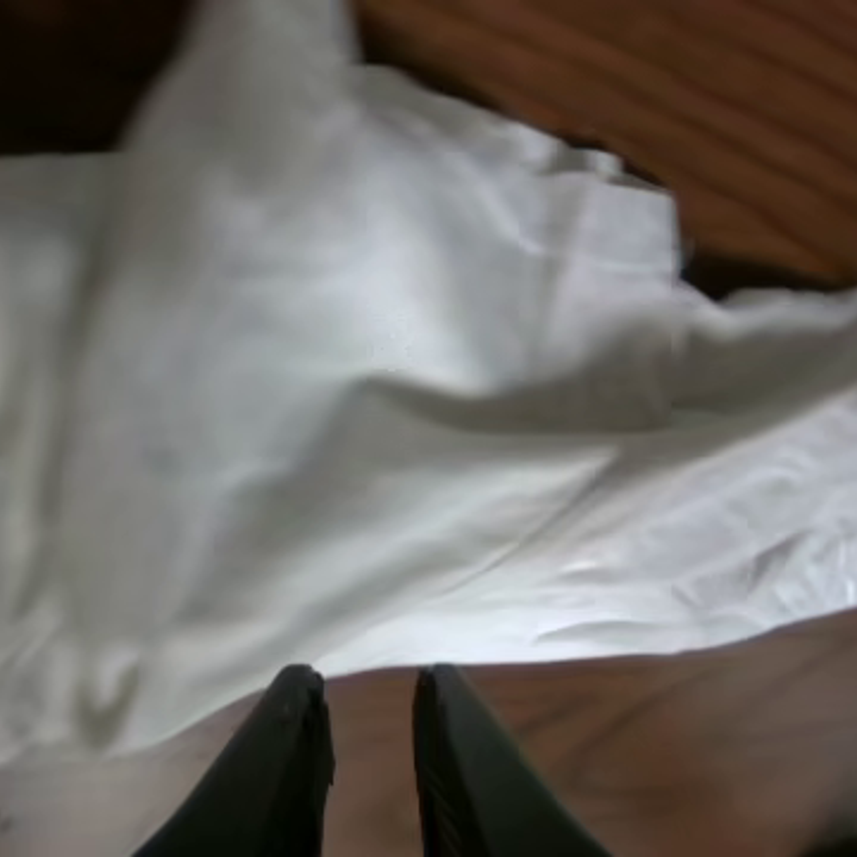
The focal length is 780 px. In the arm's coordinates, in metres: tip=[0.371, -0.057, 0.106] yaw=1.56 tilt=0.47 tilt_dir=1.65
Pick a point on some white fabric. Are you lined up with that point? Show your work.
White fabric: at (67, 439)
Spot straight below the gripper: (171, 416)
Gap right in the image: about -0.023 m
Gap up in the image: about -0.003 m
Image right, in the arm's axes = (cos(yaw), sin(yaw)) = (cos(1.56), sin(1.56)) = (0.011, 1.000)
Image up, in the arm's axes = (-sin(yaw), cos(yaw)) = (-1.000, 0.011)
Move = gap right * image right + gap up * image up = -0.023 * (0.011, 1.000) + (-0.003) * (-1.000, 0.011) = (0.003, -0.023) m
New position = tip + move = (0.371, -0.057) + (0.003, -0.023) = (0.374, -0.080) m
Distance to move = sqrt(0.003^2 + (-0.023)^2) = 0.023 m
Lined up (within 0.02 m)? 0.023 >= 0.02, so no
